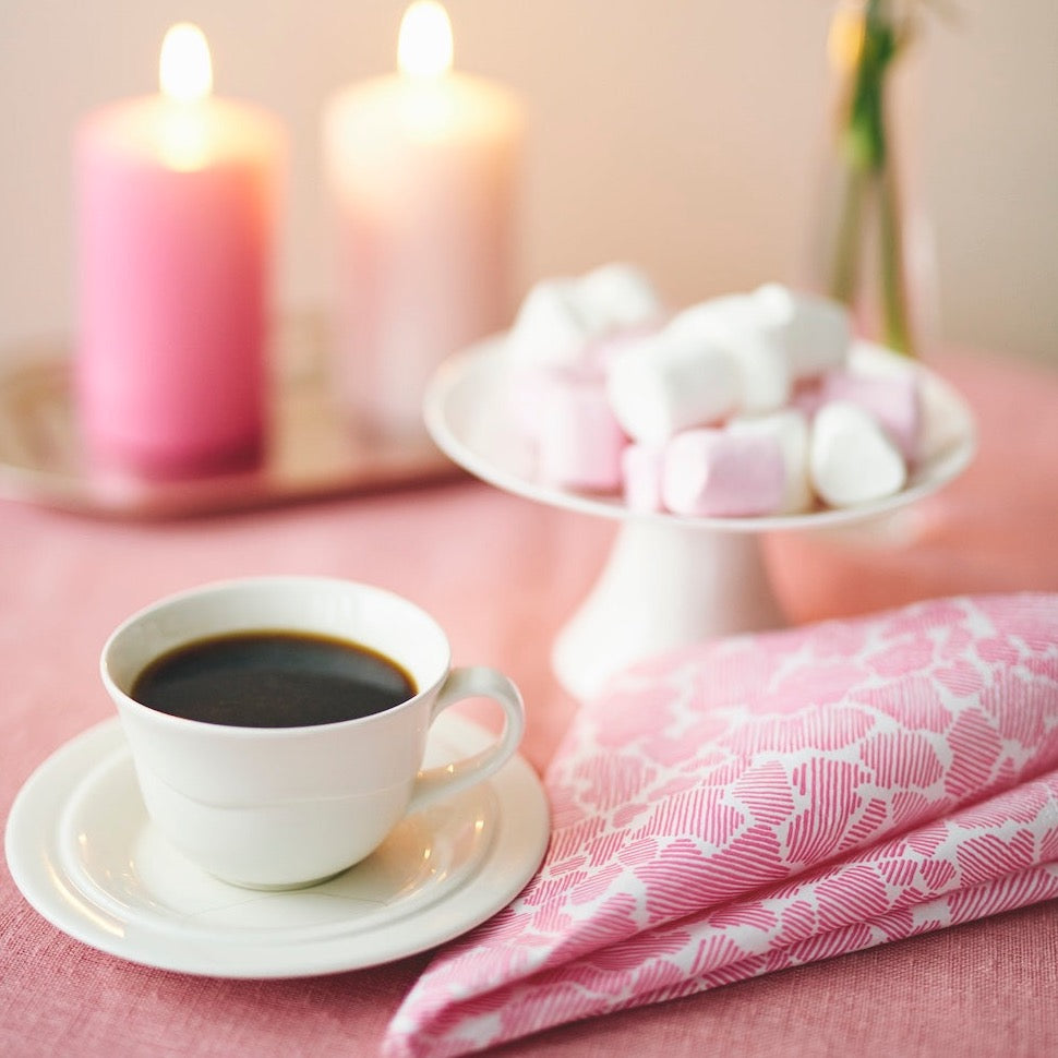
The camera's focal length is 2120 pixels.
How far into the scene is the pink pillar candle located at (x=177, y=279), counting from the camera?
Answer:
0.831m
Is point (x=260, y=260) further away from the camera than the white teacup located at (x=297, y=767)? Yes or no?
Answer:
Yes
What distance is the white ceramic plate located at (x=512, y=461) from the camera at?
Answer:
0.710m
